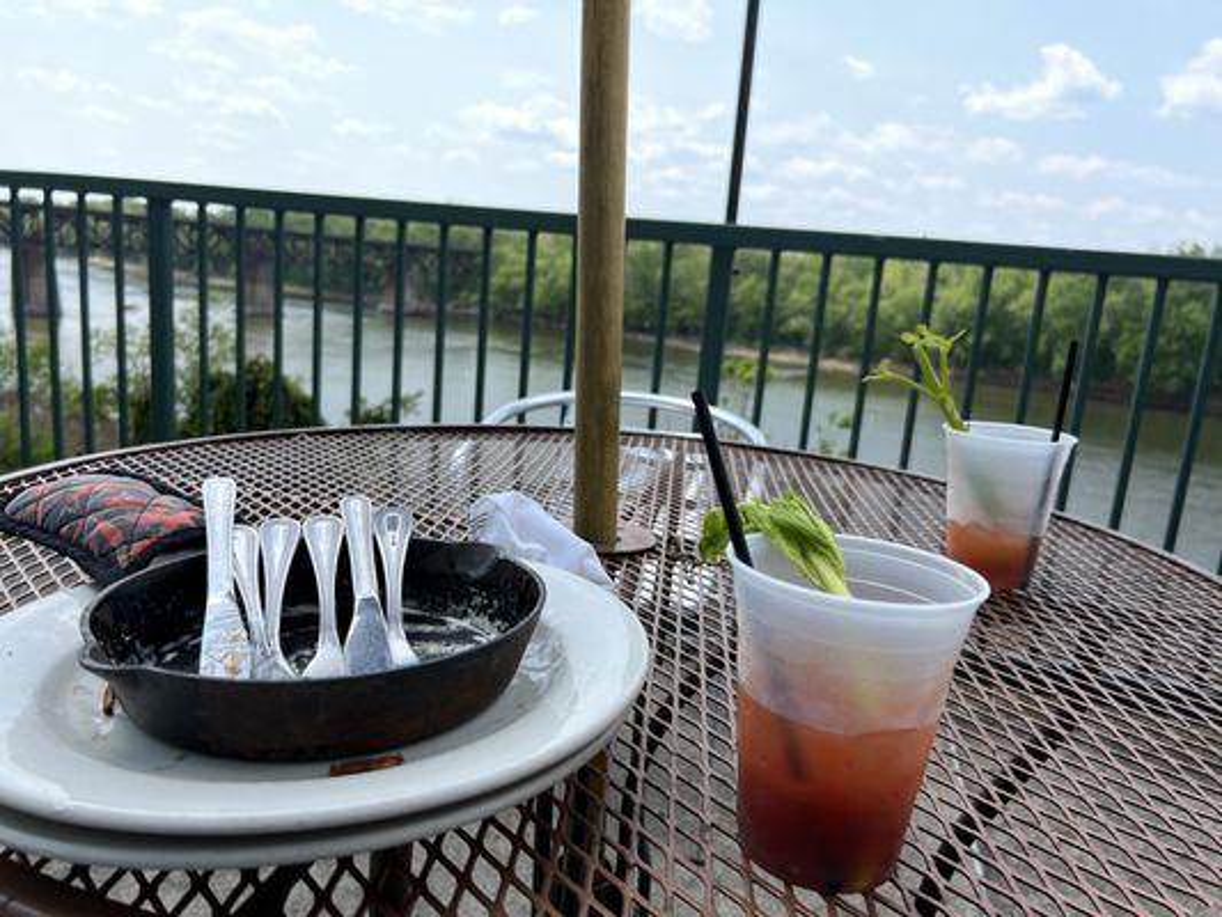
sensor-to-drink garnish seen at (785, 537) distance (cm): 41.5
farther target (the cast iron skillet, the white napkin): white napkin
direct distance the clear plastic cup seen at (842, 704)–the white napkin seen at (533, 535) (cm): 27.1
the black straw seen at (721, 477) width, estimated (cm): 0.5
